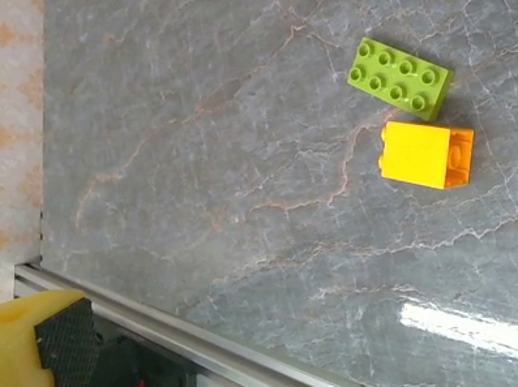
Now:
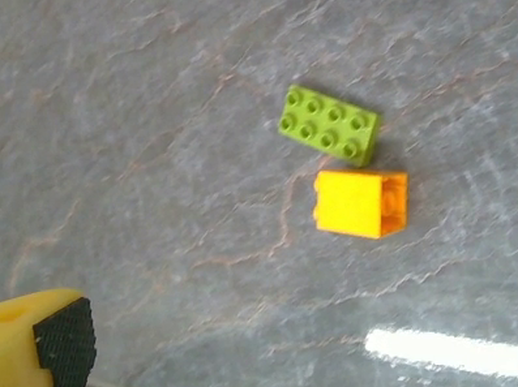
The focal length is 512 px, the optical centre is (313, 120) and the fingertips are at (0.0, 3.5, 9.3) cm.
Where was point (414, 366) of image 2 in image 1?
[464, 318]
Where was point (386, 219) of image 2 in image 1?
[451, 173]
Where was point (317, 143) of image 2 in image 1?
[386, 96]
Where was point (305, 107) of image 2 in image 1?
[376, 59]
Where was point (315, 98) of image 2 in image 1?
[386, 51]
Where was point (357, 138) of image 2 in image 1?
[426, 92]
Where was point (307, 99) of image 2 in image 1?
[378, 52]
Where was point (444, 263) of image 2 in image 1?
[505, 221]
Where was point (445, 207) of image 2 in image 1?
[511, 166]
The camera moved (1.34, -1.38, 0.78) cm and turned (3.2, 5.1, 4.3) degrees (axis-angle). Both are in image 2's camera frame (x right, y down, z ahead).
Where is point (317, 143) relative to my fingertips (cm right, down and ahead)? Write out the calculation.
Same point in image 1: (386, 96)
Lens distortion: small
With the camera's turn undone = (386, 96) rotated by (-3.2, -5.1, -4.3) degrees = (339, 121)
Parallax in x = 339 − 317 = 22 px
Pixels from centre = 339 − 313 = 26 px
Depth = (focal length × move right − pixels from centre × move ahead) / parallax = (512 × 1.34 − 26 × 0.78) / 22 = (686.08 − 20.28) / 22 = 665.8 / 22 = 30.3 cm
Right of the camera = (x − centre x) × depth / focal length = (317 − 313) × 30.3 / 512 = 0.2 cm
Down from the camera = (y − centre y) × depth / focal length = (143 − 120) × 30.3 / 512 = 1.4 cm
Offset = (right, down, depth) − fingertips = (0.2, 1.4, 30.3) − (0.0, 3.5, 9.3) = (0.2, -2.1, 21.0) cm
Between the fingers? no
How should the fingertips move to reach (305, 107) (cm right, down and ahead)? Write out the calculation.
Same point in image 1: (376, 59)
Lens distortion: small
With the camera's turn undone = (376, 59) rotated by (-3.2, -5.1, -4.3) degrees = (326, 85)
Parallax in y = 85 − 107 = -22 px
Pixels from centre = 85 − 120 = -35 px
Depth = (focal length × move down − pixels from centre × move ahead) / parallax = (512 × (-1.38) − (-35) × 0.78) / (-22) = (-706.56 − (-27.3)) / (-22) = -679.26 / (-22) = 30.9 cm
Right of the camera = (x − centre x) × depth / focal length = (305 − 313) × 30.9 / 512 = -0.5 cm
Down from the camera = (y − centre y) × depth / focal length = (107 − 120) × 30.9 / 512 = -0.8 cm
Offset = (right, down, depth) − fingertips = (-0.5, -0.8, 30.9) − (0.0, 3.5, 9.3) = (-0.5, -4.3, 21.6) cm
Between the fingers? no
